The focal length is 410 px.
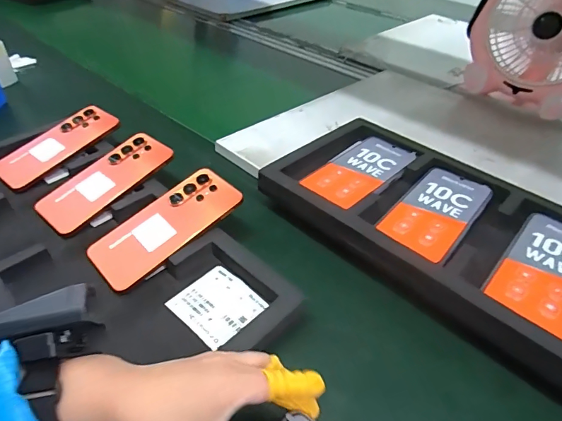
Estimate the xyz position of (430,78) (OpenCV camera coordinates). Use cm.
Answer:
(30.7, -27.3, 86.6)

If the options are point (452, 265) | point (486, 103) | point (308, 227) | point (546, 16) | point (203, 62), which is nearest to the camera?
point (452, 265)

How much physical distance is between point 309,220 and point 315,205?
21 millimetres

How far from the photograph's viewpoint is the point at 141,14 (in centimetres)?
132.7

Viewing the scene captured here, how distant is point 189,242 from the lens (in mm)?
436

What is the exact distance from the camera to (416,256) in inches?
16.51

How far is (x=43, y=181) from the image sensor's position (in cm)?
53.3

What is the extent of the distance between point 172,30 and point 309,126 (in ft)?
2.816

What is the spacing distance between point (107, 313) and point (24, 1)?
1305mm

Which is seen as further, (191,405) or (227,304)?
(227,304)

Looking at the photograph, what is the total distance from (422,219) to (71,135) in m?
0.490

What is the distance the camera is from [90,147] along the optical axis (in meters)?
0.563

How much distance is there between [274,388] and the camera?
0.268 meters

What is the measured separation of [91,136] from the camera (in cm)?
57.1

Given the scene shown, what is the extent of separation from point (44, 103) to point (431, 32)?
3.317ft

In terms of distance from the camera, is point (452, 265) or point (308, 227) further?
point (308, 227)

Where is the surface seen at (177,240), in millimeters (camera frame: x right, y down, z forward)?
(-113, 32, 435)

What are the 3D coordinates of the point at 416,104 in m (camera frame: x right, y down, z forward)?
(0.248, -0.195, 0.771)

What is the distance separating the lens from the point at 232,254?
434mm

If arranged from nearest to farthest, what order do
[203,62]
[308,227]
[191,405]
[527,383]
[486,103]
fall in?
[191,405], [527,383], [308,227], [486,103], [203,62]

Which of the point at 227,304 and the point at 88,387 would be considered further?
the point at 227,304

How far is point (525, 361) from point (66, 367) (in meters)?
0.361

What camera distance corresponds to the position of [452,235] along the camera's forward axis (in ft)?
1.490
